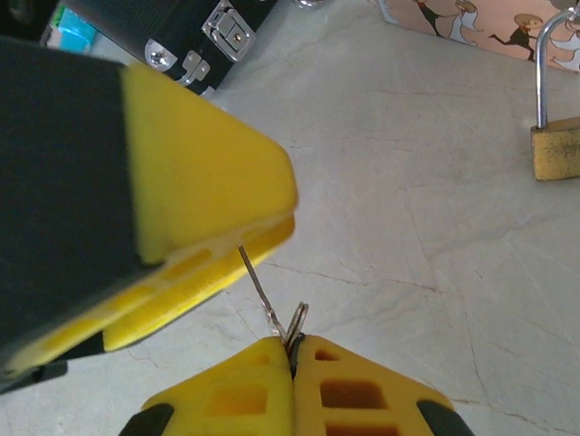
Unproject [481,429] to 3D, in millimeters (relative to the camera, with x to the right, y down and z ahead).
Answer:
(89, 98, 182)

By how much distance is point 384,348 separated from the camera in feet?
0.686

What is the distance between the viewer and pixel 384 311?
21.3cm

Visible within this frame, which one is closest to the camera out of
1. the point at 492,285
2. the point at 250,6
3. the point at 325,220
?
the point at 492,285

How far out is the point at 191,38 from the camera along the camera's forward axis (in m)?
0.261

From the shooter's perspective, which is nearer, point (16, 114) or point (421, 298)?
point (16, 114)

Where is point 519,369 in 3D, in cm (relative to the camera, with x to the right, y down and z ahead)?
(10.6, 7.0, 18.1)

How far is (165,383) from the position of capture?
0.266 meters

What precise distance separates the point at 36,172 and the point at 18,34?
86 mm

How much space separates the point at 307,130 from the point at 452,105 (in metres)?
0.091

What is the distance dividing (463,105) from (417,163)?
0.134 ft

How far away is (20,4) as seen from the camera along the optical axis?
112 millimetres

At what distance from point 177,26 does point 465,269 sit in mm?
230

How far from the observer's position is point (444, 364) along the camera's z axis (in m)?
0.195

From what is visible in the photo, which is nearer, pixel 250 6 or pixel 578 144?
pixel 578 144

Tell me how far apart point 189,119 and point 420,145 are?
0.612 ft

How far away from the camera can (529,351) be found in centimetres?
18.0

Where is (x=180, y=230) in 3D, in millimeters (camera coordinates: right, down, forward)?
(-17, 2, 59)

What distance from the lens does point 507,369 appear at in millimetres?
183

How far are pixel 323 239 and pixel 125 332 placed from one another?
15.1 centimetres

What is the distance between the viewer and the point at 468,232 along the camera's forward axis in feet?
0.669

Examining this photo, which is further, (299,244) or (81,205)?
(299,244)

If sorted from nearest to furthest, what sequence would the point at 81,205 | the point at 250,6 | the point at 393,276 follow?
the point at 81,205 < the point at 393,276 < the point at 250,6
